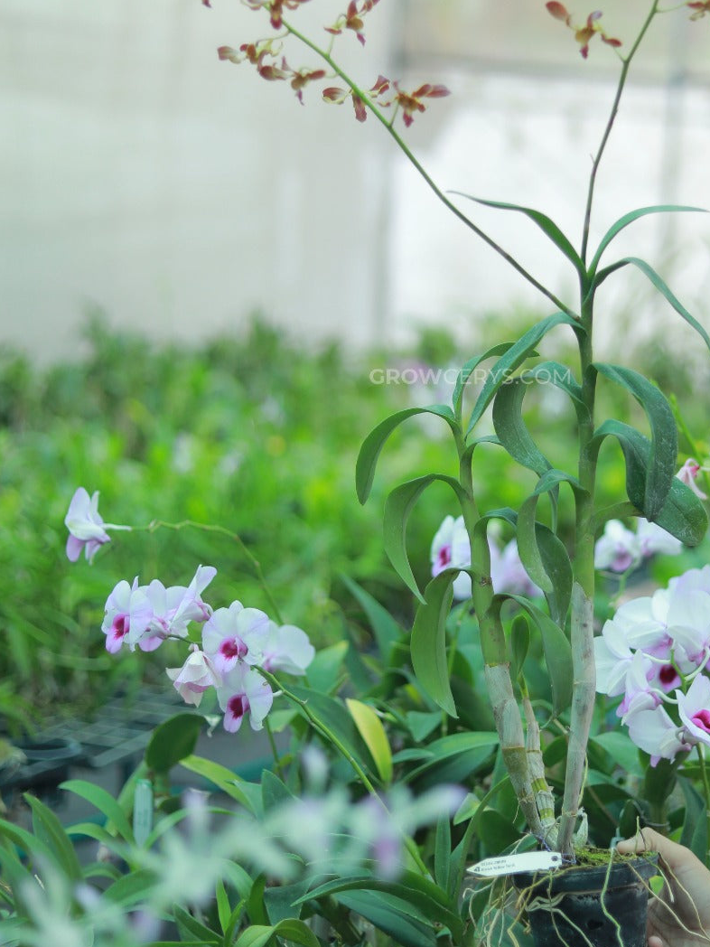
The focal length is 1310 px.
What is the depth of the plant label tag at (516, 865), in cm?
94.6
